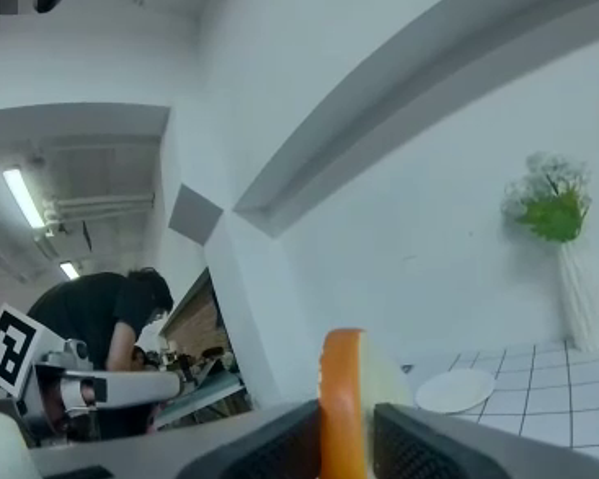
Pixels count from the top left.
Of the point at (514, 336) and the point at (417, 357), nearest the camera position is the point at (514, 336).
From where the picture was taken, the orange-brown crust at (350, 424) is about 87 millimeters away.
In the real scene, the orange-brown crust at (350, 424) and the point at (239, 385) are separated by 1300 millimeters, point to point.
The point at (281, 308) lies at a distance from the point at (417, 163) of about 724 millimeters.
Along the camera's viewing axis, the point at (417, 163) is 570 millimeters out.
